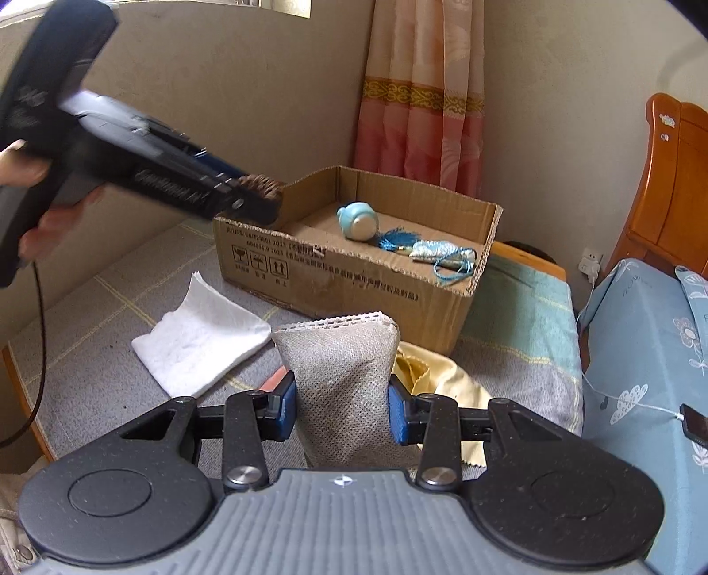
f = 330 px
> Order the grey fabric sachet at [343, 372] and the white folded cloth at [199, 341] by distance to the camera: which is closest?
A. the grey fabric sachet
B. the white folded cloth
A. the grey fabric sachet
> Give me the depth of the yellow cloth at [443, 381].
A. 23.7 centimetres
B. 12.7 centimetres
A. 23.7 centimetres
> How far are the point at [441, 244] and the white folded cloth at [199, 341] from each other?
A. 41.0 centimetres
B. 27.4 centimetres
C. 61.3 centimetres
B. 27.4 centimetres
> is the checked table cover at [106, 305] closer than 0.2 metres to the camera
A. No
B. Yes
A. No
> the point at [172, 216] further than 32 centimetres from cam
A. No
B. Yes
B. Yes
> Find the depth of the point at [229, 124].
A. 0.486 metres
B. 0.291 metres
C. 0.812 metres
A. 0.486 metres
